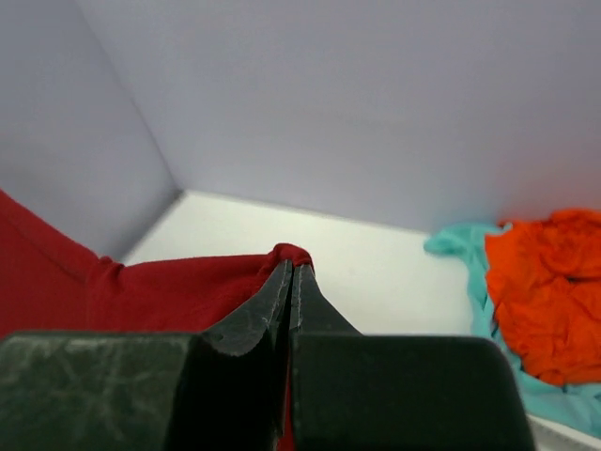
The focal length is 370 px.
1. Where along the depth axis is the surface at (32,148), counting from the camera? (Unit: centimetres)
76.2 cm
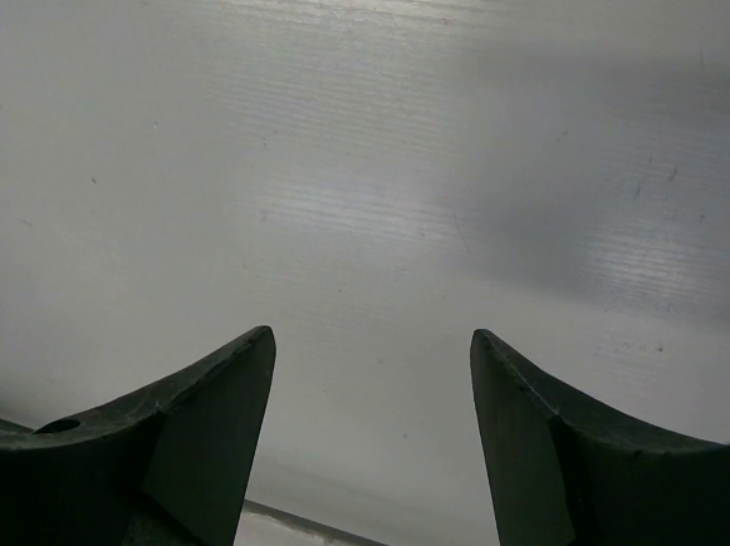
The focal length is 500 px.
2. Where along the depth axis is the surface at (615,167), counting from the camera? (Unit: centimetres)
19.8 cm
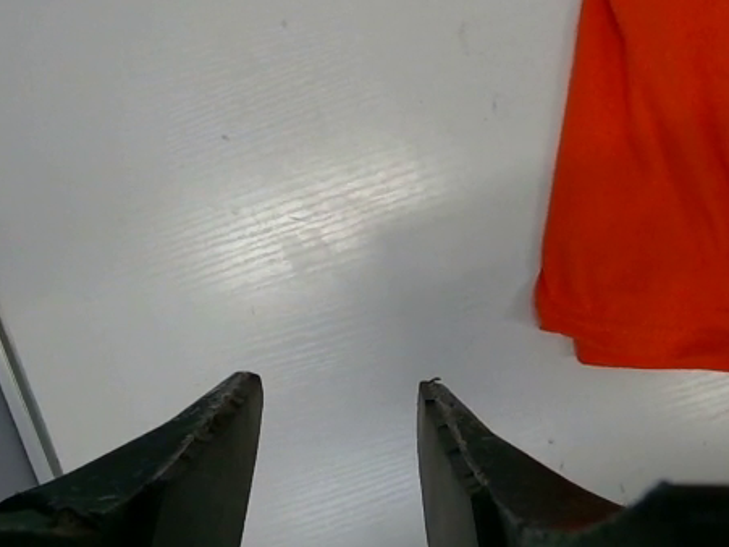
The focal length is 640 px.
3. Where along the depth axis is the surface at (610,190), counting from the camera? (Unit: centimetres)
32.7 cm
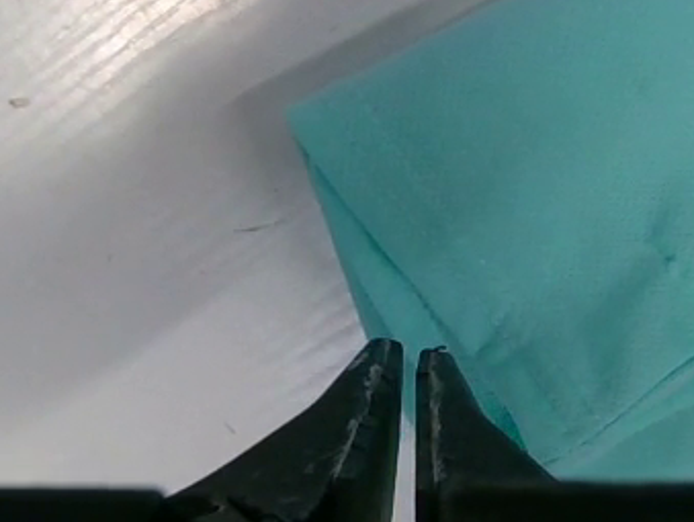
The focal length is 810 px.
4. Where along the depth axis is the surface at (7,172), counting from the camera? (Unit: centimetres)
18.6 cm
